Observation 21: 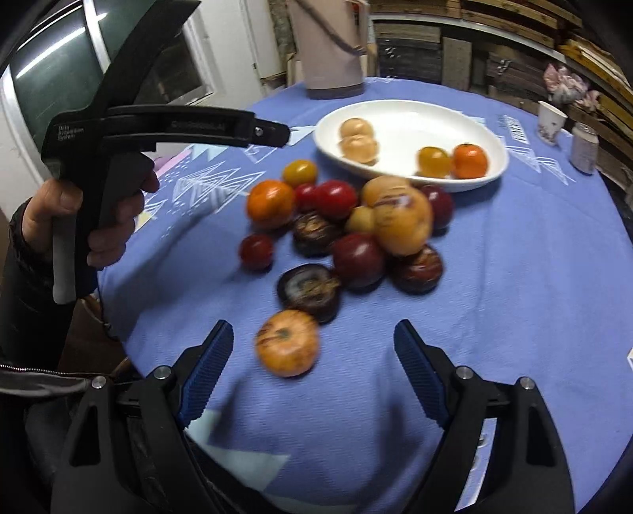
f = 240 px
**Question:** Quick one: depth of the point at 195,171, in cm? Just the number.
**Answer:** 36.7

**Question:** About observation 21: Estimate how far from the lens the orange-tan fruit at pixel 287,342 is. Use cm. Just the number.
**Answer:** 13.2

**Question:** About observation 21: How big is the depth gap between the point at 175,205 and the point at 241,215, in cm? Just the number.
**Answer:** 4.8

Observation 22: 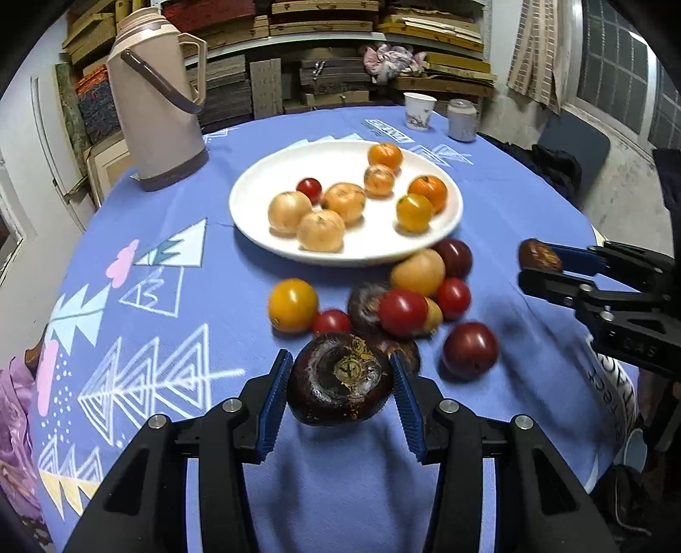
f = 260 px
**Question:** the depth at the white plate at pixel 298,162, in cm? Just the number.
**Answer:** 33.7

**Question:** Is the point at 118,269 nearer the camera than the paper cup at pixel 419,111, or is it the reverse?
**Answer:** point at 118,269

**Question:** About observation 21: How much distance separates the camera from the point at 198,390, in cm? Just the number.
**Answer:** 7.4

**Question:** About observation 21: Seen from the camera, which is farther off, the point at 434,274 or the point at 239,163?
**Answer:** point at 239,163

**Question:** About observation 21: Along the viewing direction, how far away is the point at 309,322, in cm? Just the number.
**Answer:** 14.2

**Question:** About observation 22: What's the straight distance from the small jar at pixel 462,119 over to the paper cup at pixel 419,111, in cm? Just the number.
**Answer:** 9.7

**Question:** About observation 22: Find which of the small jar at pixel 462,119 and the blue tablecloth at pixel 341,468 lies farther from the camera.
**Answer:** small jar

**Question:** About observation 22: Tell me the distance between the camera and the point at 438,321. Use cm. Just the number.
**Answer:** 17.9

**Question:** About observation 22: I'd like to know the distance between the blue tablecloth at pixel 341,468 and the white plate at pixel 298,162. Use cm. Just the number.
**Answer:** 36.0

